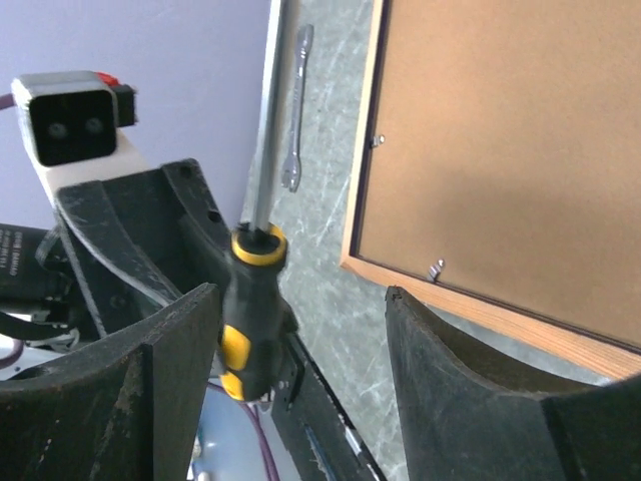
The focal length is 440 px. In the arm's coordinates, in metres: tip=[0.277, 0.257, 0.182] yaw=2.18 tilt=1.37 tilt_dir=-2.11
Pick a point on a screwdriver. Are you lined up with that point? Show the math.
Screwdriver: at (255, 310)
Where the gripper would land if lowered straight down: (589, 308)
Offset right in the image ~ -0.017 m
Offset up in the image ~ -0.005 m
Image right, in the arm's axes = (cos(yaw), sin(yaw)) = (cos(2.18), sin(2.18)) = (-0.572, 0.820)
Image up, in the arm's axes = (-sin(yaw), cos(yaw)) = (-0.820, -0.572)
Move = offset right * image right + offset up * image up = -0.017 * (-0.572, 0.820) + (-0.005) * (-0.820, -0.572) = (0.014, -0.011) m
Target = tip + move = (0.277, 0.257) + (0.014, -0.011) = (0.291, 0.246) m
Distance to move = sqrt(0.014**2 + (-0.011)**2) = 0.018 m
Lined up (within 0.02 m)? 0.018 < 0.02, so yes
